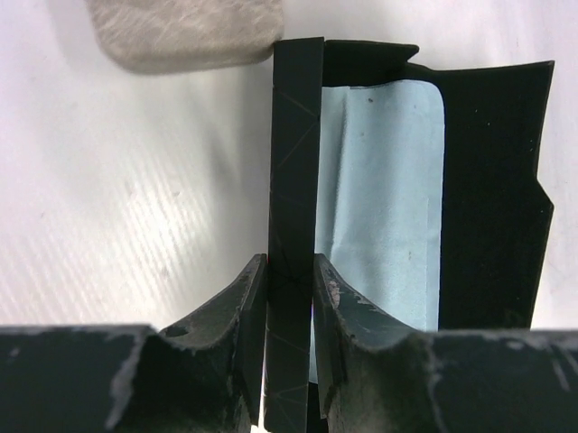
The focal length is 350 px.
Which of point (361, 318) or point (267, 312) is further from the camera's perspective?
point (267, 312)

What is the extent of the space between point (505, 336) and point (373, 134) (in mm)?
139

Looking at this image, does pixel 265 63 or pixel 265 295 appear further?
pixel 265 63

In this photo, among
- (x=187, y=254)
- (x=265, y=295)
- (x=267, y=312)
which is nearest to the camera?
(x=265, y=295)

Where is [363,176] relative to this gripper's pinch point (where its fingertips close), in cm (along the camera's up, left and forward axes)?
(3.7, -3.4, 1.3)

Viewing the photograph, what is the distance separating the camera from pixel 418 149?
0.17m

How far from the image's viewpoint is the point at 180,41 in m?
0.12

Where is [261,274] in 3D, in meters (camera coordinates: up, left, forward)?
(-0.020, 0.011, 0.117)

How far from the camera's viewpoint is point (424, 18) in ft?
0.54

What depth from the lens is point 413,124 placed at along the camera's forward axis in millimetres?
167

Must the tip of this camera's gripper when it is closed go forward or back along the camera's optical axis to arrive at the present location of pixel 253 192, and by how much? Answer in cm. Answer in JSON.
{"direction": "forward", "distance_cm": 1.9}

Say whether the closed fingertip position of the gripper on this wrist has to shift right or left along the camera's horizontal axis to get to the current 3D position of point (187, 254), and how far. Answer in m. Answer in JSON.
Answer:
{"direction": "left", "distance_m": 0.049}

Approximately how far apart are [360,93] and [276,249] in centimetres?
8.1

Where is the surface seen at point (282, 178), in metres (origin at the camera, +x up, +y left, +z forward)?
(0.014, 0.005, 0.136)

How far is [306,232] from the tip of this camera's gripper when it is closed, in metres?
0.02

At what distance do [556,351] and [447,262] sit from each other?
6.75 inches

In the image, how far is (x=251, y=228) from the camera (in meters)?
0.17

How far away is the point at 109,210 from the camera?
6.22 inches

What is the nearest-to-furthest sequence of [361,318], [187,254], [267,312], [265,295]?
[361,318], [265,295], [267,312], [187,254]

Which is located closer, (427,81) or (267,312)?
(267,312)

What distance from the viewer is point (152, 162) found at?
0.16 metres

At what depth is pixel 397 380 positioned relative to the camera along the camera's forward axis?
39mm

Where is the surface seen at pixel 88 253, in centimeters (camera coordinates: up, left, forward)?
(-1.7, 9.5, 16.0)

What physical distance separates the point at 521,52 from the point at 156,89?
0.591 ft

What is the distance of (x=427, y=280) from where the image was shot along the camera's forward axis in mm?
178

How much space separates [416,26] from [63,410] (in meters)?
0.19

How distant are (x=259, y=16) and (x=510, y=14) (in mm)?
133
